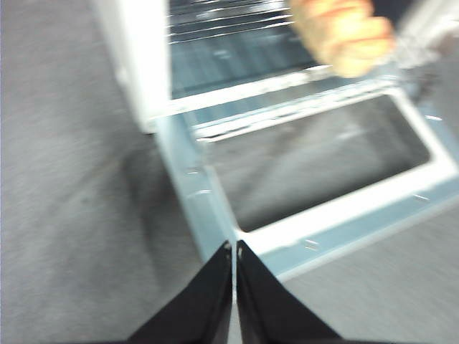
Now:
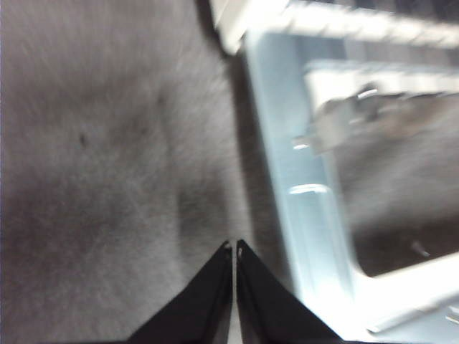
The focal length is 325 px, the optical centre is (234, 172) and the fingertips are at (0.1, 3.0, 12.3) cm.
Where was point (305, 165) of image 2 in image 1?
[195, 181]
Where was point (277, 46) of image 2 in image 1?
[175, 121]
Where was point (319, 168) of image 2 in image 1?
[205, 182]
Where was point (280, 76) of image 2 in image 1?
[178, 137]
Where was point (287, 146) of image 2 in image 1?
[183, 174]
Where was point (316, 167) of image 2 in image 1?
[203, 181]
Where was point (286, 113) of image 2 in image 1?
[181, 156]
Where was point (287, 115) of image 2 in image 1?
[181, 156]
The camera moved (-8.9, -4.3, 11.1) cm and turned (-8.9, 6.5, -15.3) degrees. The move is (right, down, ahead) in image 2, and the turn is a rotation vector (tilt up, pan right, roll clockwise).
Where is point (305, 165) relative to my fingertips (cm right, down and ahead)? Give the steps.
Match in image 1: (195, 181)
Lens distortion: small
Without the rotation = (195, 181) rotated by (8.9, -6.5, 15.3) degrees = (162, 114)
Parallax in x = 162 − 305 = -143 px
Pixels from centre = 162 − 234 = -72 px
Depth = (focal length × move right − pixels from centre × move ahead) / parallax = (325 × (-8.9) − (-72) × 11.1) / (-143) = (-2892.5 − (-799.2)) / (-143) = -2093.3 / (-143) = 14.6 cm
Right of the camera = (x − centre x) × depth / focal length = (305 − 234) × 14.6 / 325 = 3.2 cm
Down from the camera = (y − centre y) × depth / focal length = (165 − 172) × 14.6 / 325 = -0.3 cm
From the fingertips = (right, down, depth) − fingertips = (3.2, -0.3, 14.6) − (0.1, 3.0, 12.3) = (3.1, -3.3, 2.3) cm
Between the fingers? no
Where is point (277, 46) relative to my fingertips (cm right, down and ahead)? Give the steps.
Match in image 1: (175, 121)
Lens distortion: small
Without the rotation = (175, 121) rotated by (8.9, -6.5, 15.3) degrees = (157, 46)
Parallax in x = 157 − 277 = -120 px
Pixels from centre = 157 − 234 = -77 px
Depth = (focal length × move right − pixels from centre × move ahead) / parallax = (325 × (-8.9) − (-77) × 11.1) / (-120) = (-2892.5 − (-854.7)) / (-120) = -2037.8 / (-120) = 17.0 cm
Right of the camera = (x − centre x) × depth / focal length = (277 − 234) × 17.0 / 325 = 2.2 cm
Down from the camera = (y − centre y) × depth / focal length = (46 − 172) × 17.0 / 325 = -6.6 cm
From the fingertips = (right, down, depth) − fingertips = (2.2, -6.6, 17.0) − (0.1, 3.0, 12.3) = (2.1, -9.6, 4.7) cm
Between the fingers? no
